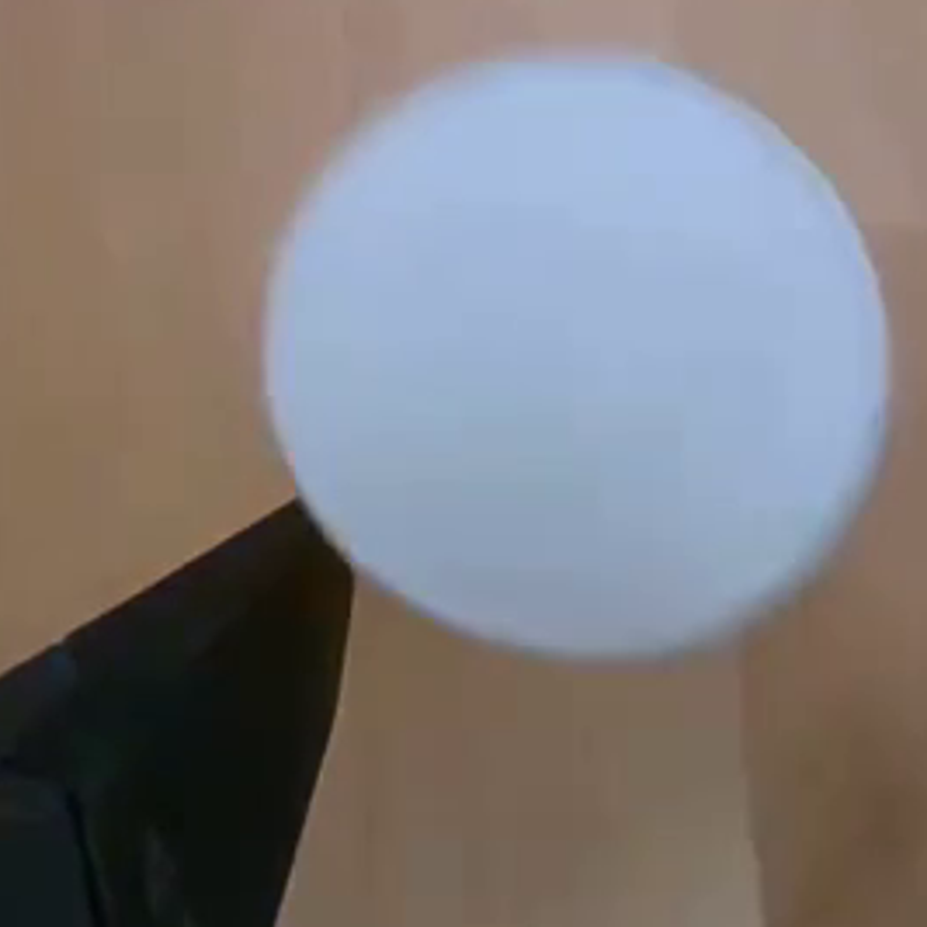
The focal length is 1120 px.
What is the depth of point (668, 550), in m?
0.079
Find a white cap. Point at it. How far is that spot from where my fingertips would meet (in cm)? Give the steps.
Where the fingertips would meet: at (675, 540), depth ≈ 10.9 cm
White cap: at (574, 355), depth ≈ 8.1 cm
Forward = object depth - fingertip depth = 8.1 - 10.9 = -2.8 cm
Right of the fingertips ≈ -1.0 cm
Down from the fingertips ≈ -1.8 cm
Straight-line distance = sqrt(forward^2 + right^2 + down^2) = sqrt((-2.8)^2 + (-1.0)^2 + (-1.8)^2) = 3.5 cm
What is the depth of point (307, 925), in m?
0.130
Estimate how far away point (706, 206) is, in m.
0.085
